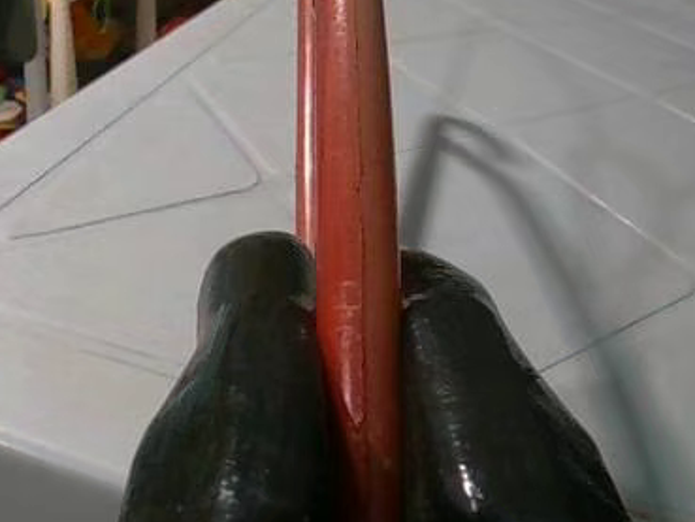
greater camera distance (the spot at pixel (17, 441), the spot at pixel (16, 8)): spot at pixel (16, 8)
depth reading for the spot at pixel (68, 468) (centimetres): 16.2
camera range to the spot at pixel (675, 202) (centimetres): 30.2
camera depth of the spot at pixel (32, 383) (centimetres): 17.6
